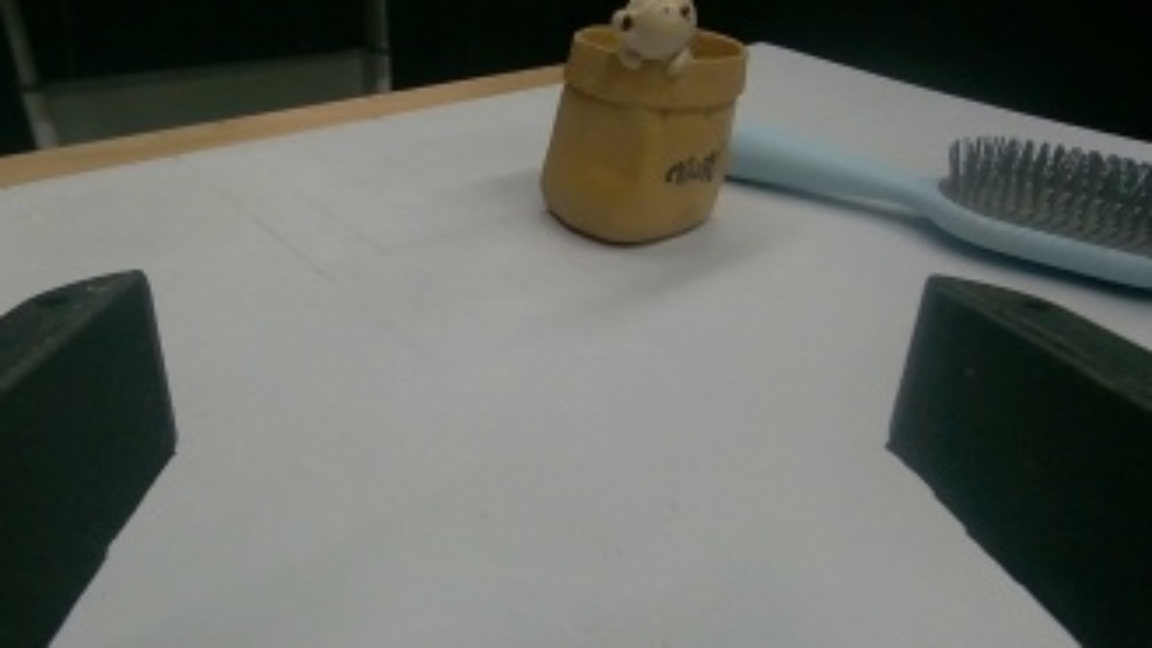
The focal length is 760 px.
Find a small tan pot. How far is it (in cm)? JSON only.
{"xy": [639, 134], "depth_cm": 30.5}
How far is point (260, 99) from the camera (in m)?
1.748
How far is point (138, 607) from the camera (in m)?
0.169
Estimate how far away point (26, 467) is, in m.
0.067
